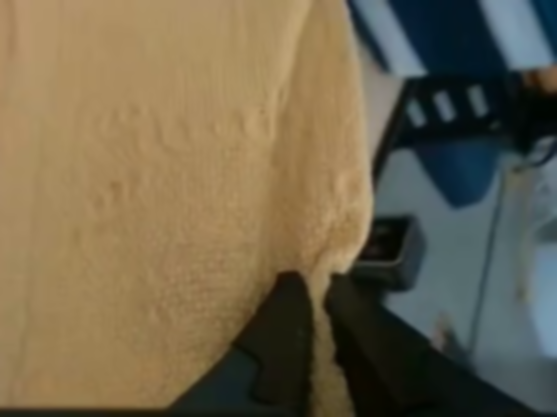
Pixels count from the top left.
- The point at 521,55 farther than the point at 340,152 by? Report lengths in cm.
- About 29.7 cm.
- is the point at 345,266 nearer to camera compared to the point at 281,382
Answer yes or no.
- No.
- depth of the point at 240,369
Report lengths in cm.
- About 6.5 cm.
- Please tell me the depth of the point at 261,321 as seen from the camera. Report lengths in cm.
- About 8.0 cm.
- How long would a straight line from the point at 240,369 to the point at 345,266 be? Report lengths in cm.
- About 4.5 cm.
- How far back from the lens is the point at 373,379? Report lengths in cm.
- About 6.6 cm.
